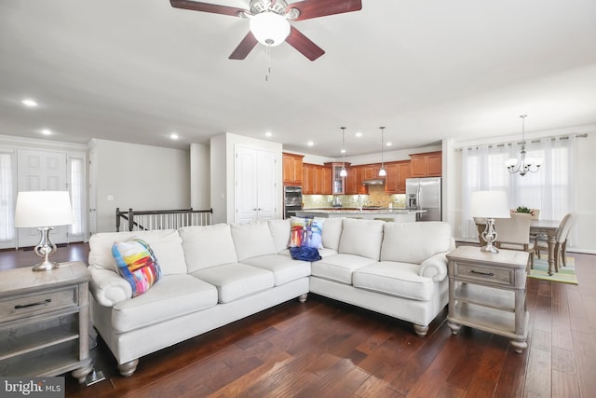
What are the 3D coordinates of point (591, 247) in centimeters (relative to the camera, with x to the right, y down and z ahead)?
(591, 97, 559)

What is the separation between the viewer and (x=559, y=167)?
18.7 feet

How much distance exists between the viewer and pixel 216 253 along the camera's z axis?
117 inches

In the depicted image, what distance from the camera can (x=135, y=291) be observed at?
2029mm

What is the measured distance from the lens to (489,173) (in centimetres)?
653

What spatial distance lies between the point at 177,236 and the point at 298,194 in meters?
5.01

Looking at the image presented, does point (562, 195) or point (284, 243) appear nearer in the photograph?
point (284, 243)

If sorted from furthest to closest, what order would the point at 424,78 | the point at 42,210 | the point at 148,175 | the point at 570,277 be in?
the point at 148,175, the point at 570,277, the point at 424,78, the point at 42,210

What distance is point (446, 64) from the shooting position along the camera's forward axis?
2.95m

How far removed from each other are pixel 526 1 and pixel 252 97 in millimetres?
2989

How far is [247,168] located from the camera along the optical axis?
21.0ft

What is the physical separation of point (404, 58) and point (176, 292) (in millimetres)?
3026

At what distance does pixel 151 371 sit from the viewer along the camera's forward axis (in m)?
1.93

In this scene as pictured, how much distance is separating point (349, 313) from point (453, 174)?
5667 millimetres

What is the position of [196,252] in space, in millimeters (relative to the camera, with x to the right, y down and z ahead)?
(-1043, 543, 2840)

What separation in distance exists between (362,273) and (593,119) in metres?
5.80

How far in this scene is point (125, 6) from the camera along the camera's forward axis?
6.72 ft

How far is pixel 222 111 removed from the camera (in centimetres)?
454

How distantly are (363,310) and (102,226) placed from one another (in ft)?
21.7

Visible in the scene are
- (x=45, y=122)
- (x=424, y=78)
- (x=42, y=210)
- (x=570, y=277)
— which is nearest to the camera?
(x=42, y=210)

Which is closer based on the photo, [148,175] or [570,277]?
[570,277]

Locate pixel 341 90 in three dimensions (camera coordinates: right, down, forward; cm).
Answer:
(57, -143, 368)
